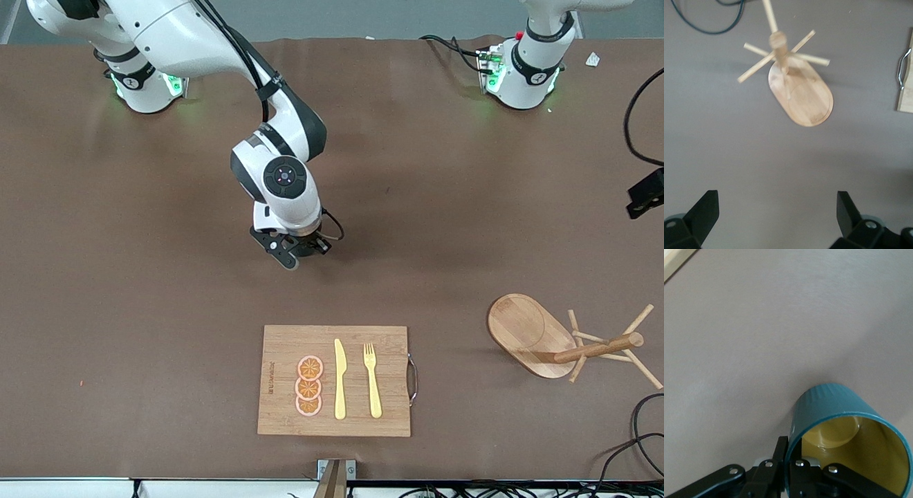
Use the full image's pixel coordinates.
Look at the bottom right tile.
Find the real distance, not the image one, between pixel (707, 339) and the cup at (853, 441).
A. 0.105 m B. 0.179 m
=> B.
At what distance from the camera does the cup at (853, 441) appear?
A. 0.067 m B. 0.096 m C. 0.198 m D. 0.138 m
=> C.
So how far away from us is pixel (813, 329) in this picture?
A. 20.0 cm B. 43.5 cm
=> A.
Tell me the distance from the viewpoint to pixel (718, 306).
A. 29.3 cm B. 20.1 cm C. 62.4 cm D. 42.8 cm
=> B.
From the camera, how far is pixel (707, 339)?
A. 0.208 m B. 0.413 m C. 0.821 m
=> A.
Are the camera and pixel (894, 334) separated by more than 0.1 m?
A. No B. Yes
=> B.
